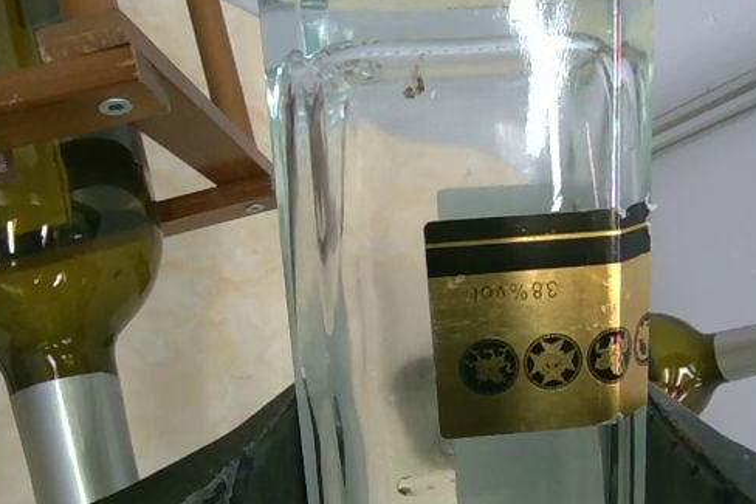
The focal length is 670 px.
Q1. How far is the wine rack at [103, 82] displaced sideways from the gripper fingers? (in centimeters) Positive means left.
A1. 8.7

Q2. How far must the arm move sideways so the gripper is aligned with the wine bottle at [696, 360]? (in centimeters) Use signs: + is left.
A2. -12.4

Q3. In the approach direction, what's the distance between the fingertips and the wine rack? (in centimeters)
A3. 5.7

Q4. With 20 cm more along my pointing direction, would I still be short of the wine bottle at [696, 360]?
A4. nope

